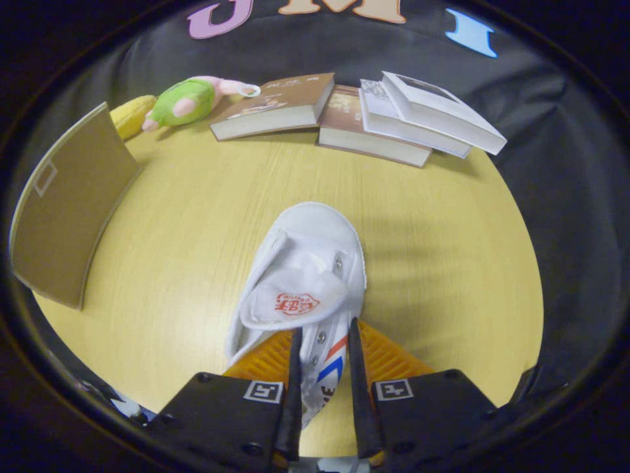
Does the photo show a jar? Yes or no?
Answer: No
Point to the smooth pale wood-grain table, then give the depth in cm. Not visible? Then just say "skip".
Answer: (430, 230), 23 centimetres
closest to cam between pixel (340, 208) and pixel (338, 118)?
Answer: Pixel (340, 208)
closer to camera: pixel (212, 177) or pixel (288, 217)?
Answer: Pixel (288, 217)
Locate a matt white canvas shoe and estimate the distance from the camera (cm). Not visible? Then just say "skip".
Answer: (298, 276), 16 centimetres
